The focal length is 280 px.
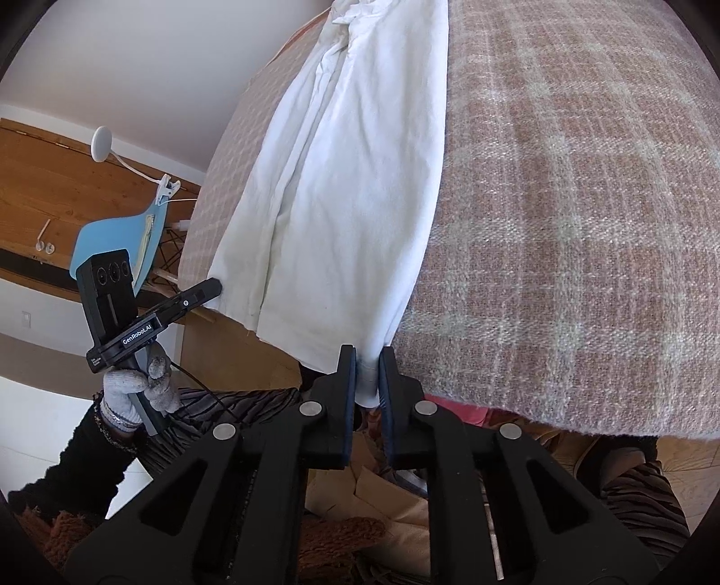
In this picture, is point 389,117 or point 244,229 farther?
point 244,229

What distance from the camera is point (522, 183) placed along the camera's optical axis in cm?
11.1

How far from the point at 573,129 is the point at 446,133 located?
7.4cm

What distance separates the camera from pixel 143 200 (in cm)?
120.8

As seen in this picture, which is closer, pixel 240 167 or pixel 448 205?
pixel 448 205

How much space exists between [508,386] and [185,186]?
1.947 metres

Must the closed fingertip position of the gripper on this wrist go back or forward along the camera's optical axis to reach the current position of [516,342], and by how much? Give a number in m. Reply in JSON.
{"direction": "back", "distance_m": 0.026}

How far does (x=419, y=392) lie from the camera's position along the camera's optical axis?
0.092 meters

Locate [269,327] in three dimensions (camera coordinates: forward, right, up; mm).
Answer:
(197, -70, -33)

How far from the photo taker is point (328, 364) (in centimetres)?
15.8

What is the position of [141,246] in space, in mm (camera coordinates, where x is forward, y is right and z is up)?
(783, -818, 139)

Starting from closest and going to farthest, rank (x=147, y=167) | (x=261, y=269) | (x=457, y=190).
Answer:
(x=457, y=190) → (x=261, y=269) → (x=147, y=167)

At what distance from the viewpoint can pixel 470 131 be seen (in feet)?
0.421

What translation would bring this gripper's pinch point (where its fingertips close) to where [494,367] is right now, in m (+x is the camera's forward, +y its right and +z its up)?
(-0.023, 0.056, 0.000)

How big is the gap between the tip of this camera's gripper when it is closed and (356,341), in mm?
21

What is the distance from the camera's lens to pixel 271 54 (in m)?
0.611

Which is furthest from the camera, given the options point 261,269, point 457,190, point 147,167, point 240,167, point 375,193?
point 147,167

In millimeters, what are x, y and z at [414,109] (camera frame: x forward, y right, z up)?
(154, 34, 115)

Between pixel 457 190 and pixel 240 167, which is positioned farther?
pixel 240 167

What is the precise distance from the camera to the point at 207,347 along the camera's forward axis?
62.06 inches

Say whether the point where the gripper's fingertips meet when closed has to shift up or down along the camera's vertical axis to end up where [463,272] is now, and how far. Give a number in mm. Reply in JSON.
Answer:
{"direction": "up", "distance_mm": 42}

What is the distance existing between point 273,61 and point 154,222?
2.204ft

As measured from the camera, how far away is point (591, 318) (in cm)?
8.4

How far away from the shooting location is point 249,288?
0.232m

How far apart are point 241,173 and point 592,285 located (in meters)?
0.424

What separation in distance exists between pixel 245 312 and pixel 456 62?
263 millimetres
